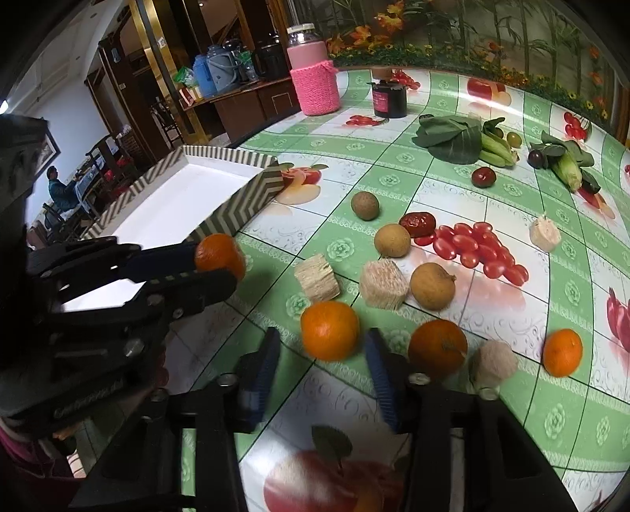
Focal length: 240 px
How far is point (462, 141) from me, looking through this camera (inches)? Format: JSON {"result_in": 8.3}
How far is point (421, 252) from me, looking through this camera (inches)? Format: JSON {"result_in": 6.4}
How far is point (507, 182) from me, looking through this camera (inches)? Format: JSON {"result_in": 7.5}
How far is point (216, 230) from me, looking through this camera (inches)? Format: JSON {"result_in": 7.5}
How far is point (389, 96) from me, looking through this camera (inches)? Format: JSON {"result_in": 11.5}
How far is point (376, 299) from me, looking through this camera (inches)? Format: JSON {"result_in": 5.5}
